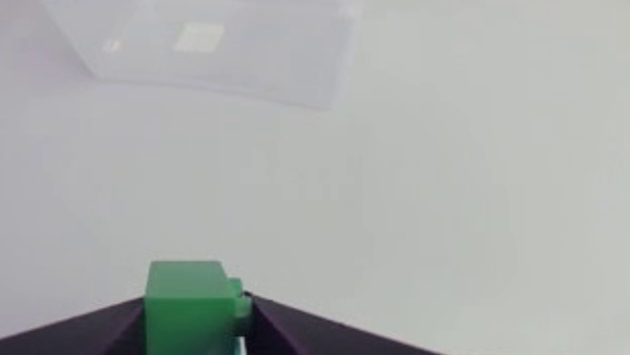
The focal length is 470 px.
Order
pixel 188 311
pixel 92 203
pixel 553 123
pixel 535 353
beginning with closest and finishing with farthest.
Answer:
pixel 188 311
pixel 535 353
pixel 92 203
pixel 553 123

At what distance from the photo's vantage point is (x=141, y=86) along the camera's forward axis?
1.252 feet

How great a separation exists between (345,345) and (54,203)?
0.33 meters

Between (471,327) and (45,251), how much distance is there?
303mm

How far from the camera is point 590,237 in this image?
0.32 meters

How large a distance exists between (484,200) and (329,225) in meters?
0.12

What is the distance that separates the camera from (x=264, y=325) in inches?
3.24

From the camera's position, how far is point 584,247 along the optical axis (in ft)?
1.02

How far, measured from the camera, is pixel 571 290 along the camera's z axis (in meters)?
0.29

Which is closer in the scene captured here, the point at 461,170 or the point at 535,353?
the point at 535,353

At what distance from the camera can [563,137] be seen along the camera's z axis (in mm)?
364

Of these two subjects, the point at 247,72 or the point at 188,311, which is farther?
the point at 247,72

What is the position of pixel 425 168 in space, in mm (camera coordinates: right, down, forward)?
(83, -7, 342)

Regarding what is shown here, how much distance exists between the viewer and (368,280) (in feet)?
0.97

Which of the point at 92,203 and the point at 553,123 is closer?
the point at 92,203

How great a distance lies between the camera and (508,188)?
33.5 cm

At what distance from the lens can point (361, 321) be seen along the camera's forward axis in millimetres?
282

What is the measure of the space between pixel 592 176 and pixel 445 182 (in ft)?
0.46

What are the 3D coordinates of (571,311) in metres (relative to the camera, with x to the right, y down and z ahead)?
(0.188, 0.090, 0.285)

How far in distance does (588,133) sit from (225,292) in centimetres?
39.0

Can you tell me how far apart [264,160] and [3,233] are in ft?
0.70

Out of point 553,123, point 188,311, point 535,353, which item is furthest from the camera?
point 553,123

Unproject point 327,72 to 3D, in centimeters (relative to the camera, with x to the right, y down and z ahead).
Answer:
(1.0, -7.5, 32.9)
